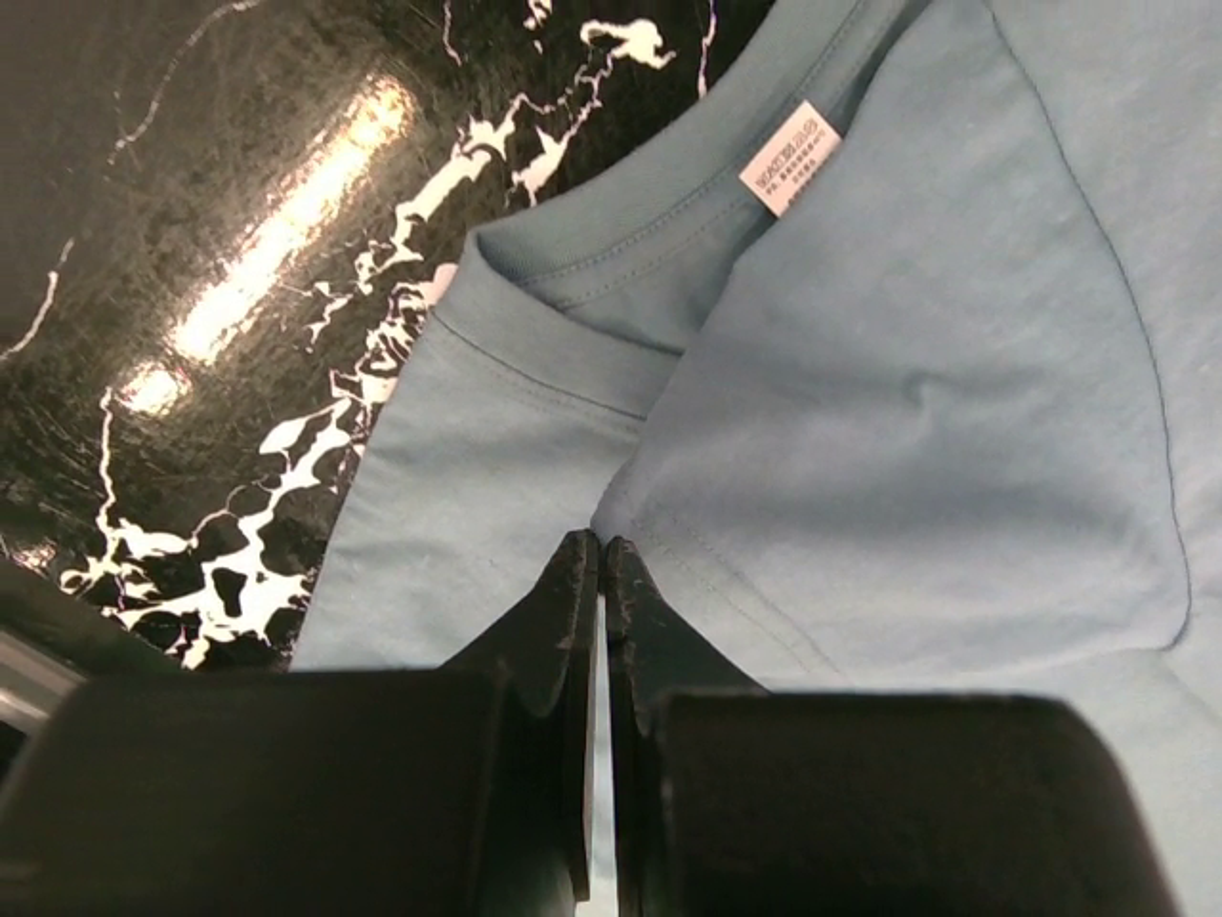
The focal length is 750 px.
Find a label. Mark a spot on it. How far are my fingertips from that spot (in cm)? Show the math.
Where the fingertips would meet: at (604, 562), depth ≈ 14.9 cm
Label: at (804, 142), depth ≈ 19.7 cm
Forward = object depth - fingertip depth = 19.7 - 14.9 = 4.8 cm
Right of the fingertips ≈ 5.3 cm
Down from the fingertips ≈ -10.5 cm
Total distance = √(forward² + right² + down²) = √(4.8² + 5.3² + (-10.5)²) = 12.7 cm
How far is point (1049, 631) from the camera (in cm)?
24.9
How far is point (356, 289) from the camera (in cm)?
20.1
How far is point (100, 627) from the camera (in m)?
0.23
